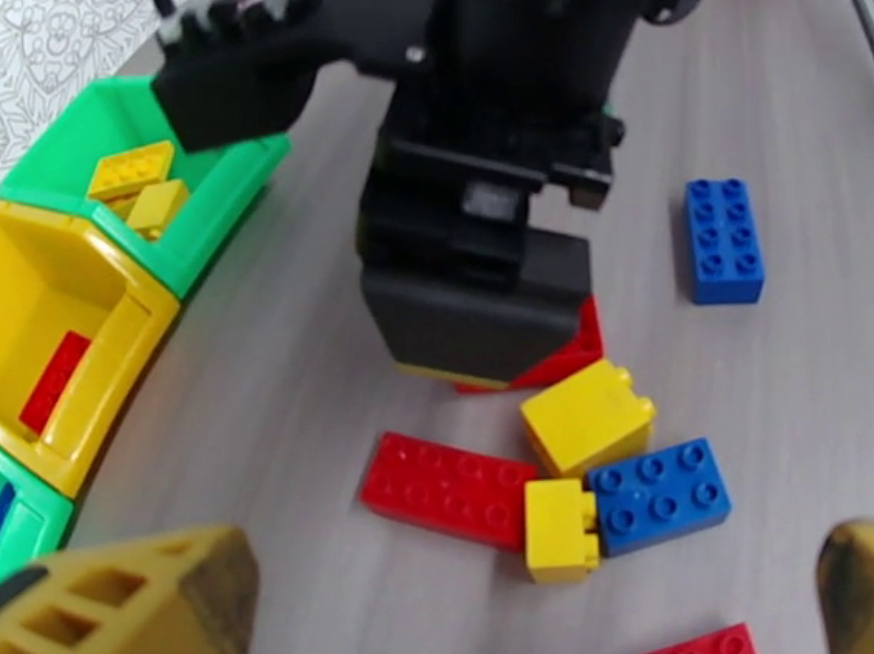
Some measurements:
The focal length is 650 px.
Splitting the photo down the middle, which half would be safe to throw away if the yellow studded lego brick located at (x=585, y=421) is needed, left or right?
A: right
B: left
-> B
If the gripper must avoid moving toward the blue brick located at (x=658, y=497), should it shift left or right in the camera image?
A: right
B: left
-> B
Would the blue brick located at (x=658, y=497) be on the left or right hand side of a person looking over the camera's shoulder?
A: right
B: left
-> A
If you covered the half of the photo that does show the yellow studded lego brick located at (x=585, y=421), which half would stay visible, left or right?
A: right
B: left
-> B
